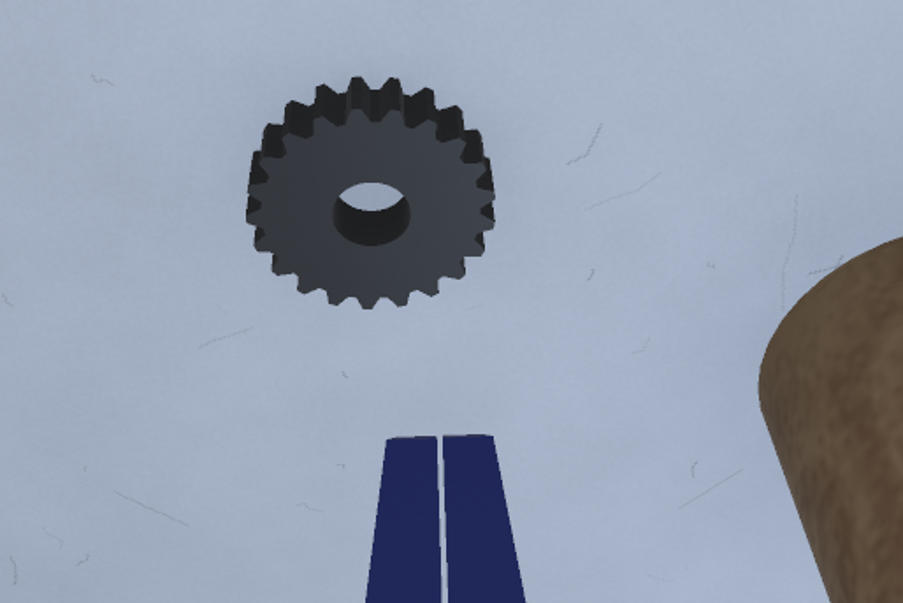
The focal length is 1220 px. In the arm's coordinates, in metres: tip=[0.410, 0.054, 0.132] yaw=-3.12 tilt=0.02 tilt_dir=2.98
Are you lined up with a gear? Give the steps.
Gear: at (369, 152)
Where the gripper would land: (424, 195)
Offset right in the image ≈ -0.008 m
Offset up in the image ≈ 0.008 m
Image right, in the arm's axes = (cos(yaw), sin(yaw)) = (cos(-3.12), sin(-3.12)) = (-1.000, -0.022)
Image up, in the arm's axes = (-sin(yaw), cos(yaw)) = (0.022, -1.000)
Move = offset right × image right + offset up × image up = -0.008 × (-1.000, -0.022) + 0.008 × (0.022, -1.000) = (0.008, -0.008) m
Goal = tip + move = (0.410, 0.054) + (0.008, -0.008) = (0.418, 0.046) m
Length of the move = √(0.008² + (-0.008)²) = 0.011 m
Lined up (within 0.02 m)? 0.011 < 0.02, so yes
